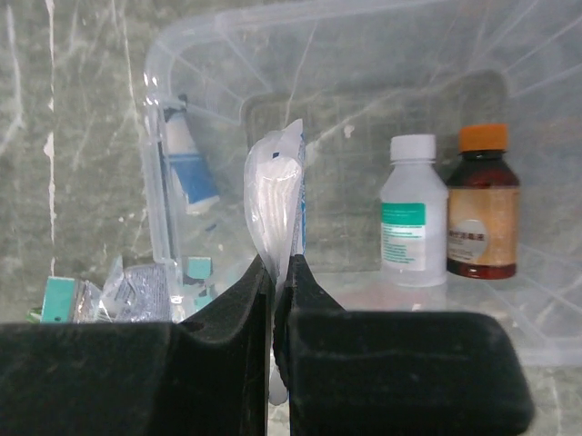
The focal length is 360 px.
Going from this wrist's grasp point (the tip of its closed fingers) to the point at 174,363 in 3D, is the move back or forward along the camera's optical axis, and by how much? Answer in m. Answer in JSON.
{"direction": "back", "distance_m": 0.114}

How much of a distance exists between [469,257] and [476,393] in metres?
0.221

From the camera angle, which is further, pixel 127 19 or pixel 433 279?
pixel 127 19

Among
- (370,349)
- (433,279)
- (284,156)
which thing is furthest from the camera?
(433,279)

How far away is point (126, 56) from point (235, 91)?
99 mm

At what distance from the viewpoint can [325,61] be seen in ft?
0.887

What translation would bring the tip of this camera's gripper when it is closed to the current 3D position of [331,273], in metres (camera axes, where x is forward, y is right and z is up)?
(0.139, 0.030, -0.030)

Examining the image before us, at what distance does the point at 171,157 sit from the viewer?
0.862ft

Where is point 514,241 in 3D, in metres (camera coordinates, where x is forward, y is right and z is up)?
(0.228, 0.139, -0.017)

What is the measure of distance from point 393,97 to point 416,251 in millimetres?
117

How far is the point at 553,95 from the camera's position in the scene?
0.250 metres

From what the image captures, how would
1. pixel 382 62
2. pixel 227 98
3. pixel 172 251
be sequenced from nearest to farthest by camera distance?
pixel 172 251, pixel 382 62, pixel 227 98

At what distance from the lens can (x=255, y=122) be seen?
0.284m

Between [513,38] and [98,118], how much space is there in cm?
33.0

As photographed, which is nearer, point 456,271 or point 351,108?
point 456,271

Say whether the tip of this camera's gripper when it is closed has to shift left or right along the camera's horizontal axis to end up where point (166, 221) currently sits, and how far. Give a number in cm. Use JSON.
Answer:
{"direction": "left", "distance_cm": 6.1}

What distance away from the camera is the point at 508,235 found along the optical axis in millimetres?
225

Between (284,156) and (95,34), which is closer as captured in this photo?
(284,156)

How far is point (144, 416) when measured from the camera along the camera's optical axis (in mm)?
30

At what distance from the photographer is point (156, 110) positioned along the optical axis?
17.0cm

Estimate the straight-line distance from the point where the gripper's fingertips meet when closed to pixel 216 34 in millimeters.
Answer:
106

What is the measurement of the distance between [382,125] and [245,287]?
0.205 metres

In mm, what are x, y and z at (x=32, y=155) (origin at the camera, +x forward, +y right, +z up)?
(318, -239, 54)

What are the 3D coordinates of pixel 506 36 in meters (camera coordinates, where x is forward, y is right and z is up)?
(0.250, 0.148, 0.126)

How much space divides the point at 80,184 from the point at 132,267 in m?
0.089

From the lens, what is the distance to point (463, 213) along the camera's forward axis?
0.228 metres

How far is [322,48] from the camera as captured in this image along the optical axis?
10.61 inches
